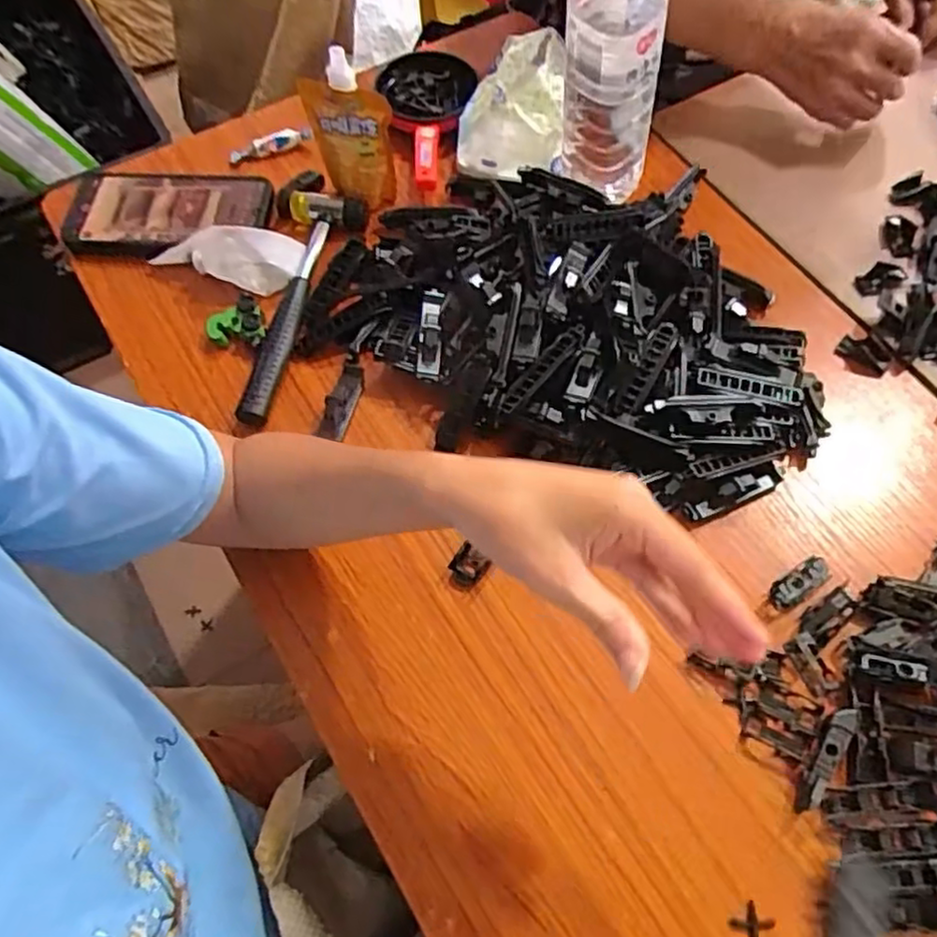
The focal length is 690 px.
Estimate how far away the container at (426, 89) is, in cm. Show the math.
Edges: (374, 86), (477, 86)
Actual span ~ 9.4 cm
Span in the image = 477 - 374 = 103 px
Distance = focal length * actual span / span in the image = 690 * 9.4 / 103 = 63.0 cm
